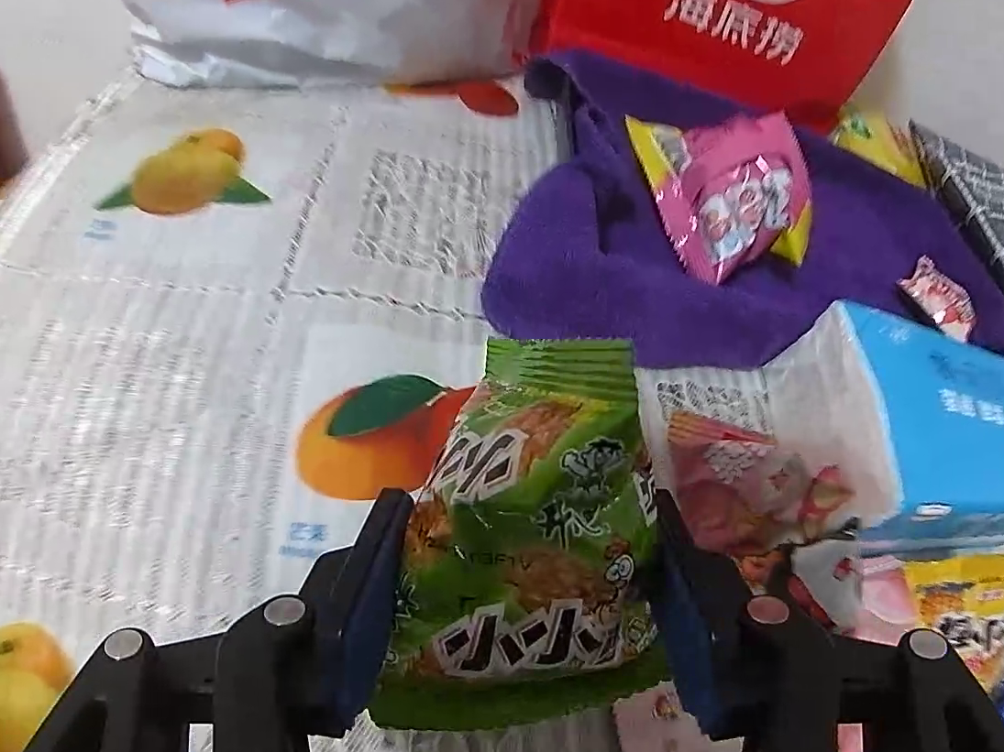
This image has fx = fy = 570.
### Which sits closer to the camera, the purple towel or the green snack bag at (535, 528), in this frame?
the green snack bag

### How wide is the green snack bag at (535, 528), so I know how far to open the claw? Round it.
0.04 m

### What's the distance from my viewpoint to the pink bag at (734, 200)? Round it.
0.24 m

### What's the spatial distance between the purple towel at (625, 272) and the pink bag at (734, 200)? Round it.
0.08 m

